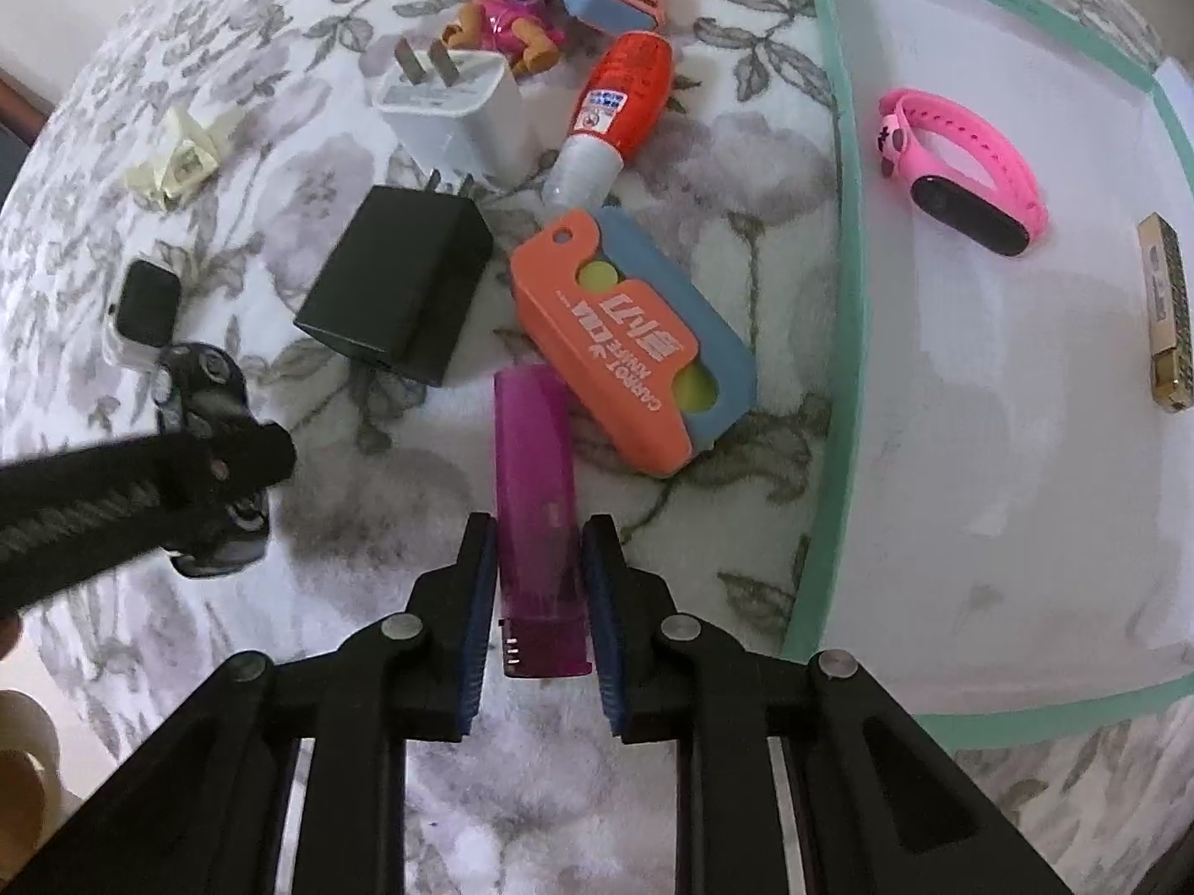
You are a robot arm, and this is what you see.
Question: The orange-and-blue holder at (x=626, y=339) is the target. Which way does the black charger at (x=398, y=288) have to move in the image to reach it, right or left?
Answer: right

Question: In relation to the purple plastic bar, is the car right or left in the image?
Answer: left

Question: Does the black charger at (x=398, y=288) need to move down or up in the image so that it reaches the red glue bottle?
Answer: up

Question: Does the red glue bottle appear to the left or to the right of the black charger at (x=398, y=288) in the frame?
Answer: right

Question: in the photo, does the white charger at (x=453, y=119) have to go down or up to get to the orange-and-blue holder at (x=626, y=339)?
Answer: down

